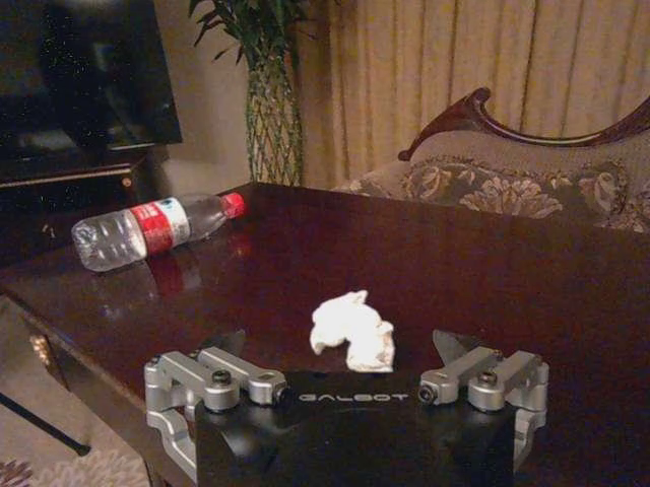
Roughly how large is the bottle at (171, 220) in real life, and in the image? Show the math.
Actual size ≈ 20.8 cm
Edges: (77, 250), (242, 199)
Size in the image = √((242 - 77)² + (250 - 199)²) = 173 px
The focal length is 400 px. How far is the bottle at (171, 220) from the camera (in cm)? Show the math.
Depth = focal length × actual size / size in the image = 400 × 20.8 / 173 = 48.1 cm
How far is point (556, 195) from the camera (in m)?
1.280
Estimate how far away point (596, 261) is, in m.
0.388
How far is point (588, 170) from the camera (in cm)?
125.6
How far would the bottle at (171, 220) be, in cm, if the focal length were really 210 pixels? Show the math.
Depth = focal length × actual size / size in the image = 210 × 20.8 / 173 = 25.2 cm
